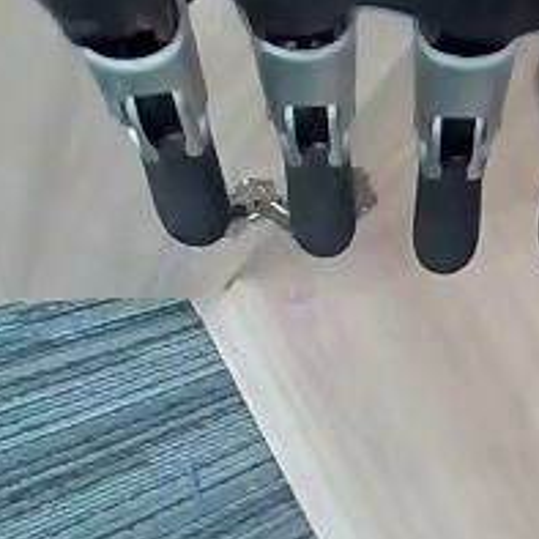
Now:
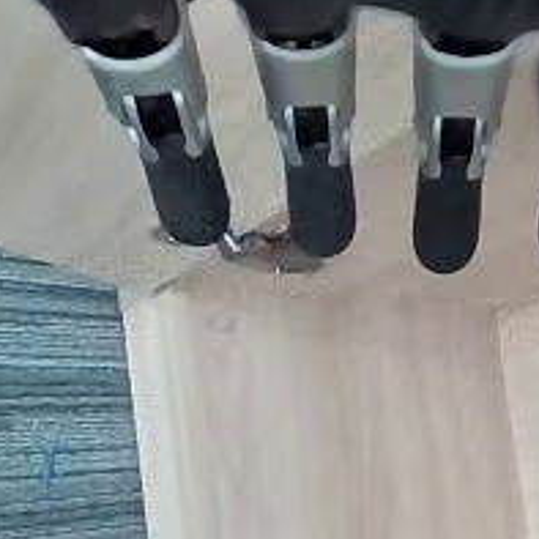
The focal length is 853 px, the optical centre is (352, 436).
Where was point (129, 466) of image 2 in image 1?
[264, 458]
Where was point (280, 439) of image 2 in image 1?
[392, 377]
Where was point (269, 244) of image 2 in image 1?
hidden
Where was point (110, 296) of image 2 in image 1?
[184, 308]
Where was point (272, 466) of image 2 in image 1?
[395, 406]
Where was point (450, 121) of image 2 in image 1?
on the gripper
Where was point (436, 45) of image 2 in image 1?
on the gripper
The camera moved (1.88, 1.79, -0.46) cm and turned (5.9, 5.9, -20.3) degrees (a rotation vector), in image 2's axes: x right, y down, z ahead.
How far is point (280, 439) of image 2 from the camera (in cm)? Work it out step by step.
Match in image 1: (392, 377)
Lens distortion: small
Without the rotation = (392, 377) rotated by (-5.9, -5.9, 20.3) degrees = (308, 465)
Disparity in x = 308 - 280 = 28 px
Pixels from centre = 308 - 352 = -44 px
Depth = (focal length · move right - pixels from centre · move ahead) / disparity = (853 · 1.88 - (-44) · (-0.46)) / 28 = (1603.64 - 20.24) / 28 = 1583.4 / 28 = 56.6 cm
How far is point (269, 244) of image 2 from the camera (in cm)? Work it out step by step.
Match in image 1: hidden, so can't triangulate
Depth ≈ 46.0 cm
